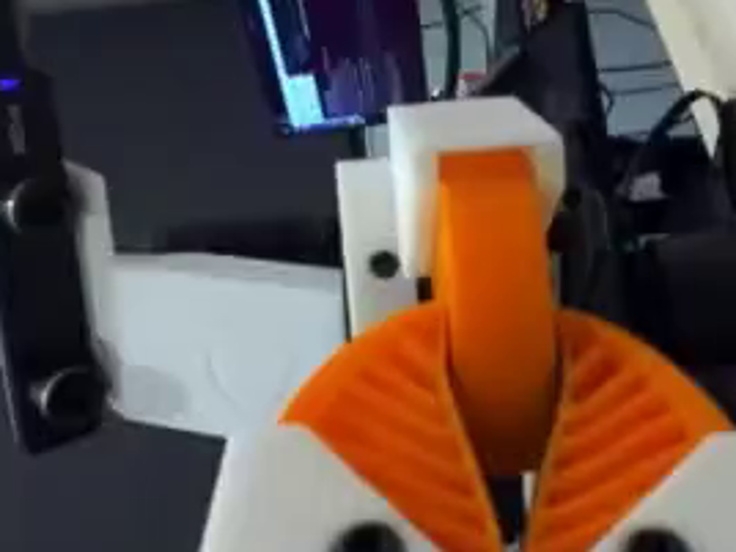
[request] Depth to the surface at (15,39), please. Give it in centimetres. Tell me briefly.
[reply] Its depth is about 32.8 cm.
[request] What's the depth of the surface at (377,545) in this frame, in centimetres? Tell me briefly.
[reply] That's 14.2 cm.
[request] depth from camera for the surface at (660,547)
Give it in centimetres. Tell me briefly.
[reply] 13.6 cm.
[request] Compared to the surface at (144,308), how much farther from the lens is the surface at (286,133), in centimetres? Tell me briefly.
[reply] 217.7 cm behind.
